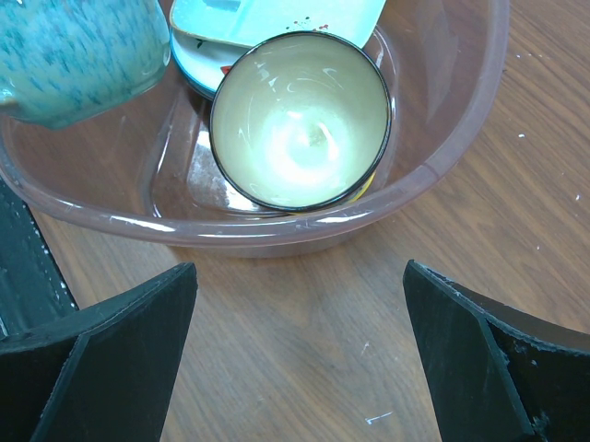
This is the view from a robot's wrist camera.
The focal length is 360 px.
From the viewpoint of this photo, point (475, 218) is 14.4 in away.
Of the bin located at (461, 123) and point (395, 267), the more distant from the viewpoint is point (395, 267).
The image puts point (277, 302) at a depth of 13.5 in.
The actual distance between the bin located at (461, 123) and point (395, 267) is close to 6.7 in.
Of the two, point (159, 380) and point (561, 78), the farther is point (561, 78).
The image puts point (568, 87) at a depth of 16.2 in.
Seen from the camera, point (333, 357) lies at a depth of 12.9 in.
